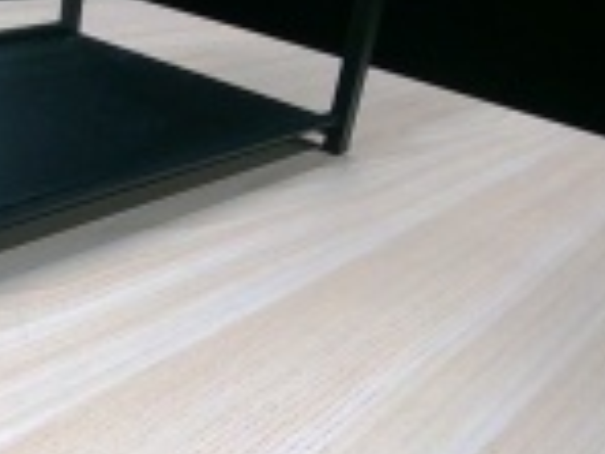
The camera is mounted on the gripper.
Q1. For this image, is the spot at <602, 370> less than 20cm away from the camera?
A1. No.

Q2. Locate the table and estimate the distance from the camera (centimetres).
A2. <243, 361>, 27cm

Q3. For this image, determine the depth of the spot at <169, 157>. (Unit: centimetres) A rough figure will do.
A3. 39

